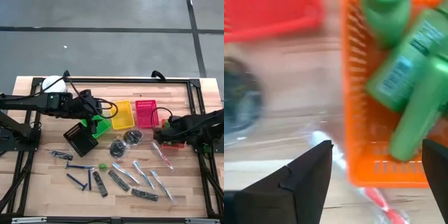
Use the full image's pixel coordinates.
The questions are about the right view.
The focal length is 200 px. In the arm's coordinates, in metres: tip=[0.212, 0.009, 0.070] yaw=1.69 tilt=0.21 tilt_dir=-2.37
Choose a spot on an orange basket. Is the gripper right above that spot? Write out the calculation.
Orange basket: at (362, 162)
Where the gripper would land: (383, 116)
Error right in the picture ~ -0.015 m
Error up in the picture ~ -0.030 m
Picture right, in the arm's axes = (cos(yaw), sin(yaw)) = (cos(1.69), sin(1.69)) = (-0.119, 0.993)
Picture up, in the arm's axes = (-sin(yaw), cos(yaw)) = (-0.993, -0.119)
Move = error right * picture right + error up * picture up = -0.015 * (-0.119, 0.993) + (-0.030) * (-0.993, -0.119) = (0.032, -0.011) m
Goal = tip + move = (0.212, 0.009) + (0.032, -0.011) = (0.244, -0.002) m
Distance to move = sqrt(0.032**2 + (-0.011)**2) = 0.034 m
Lined up (within 0.02 m)? 0.034 >= 0.02, so no
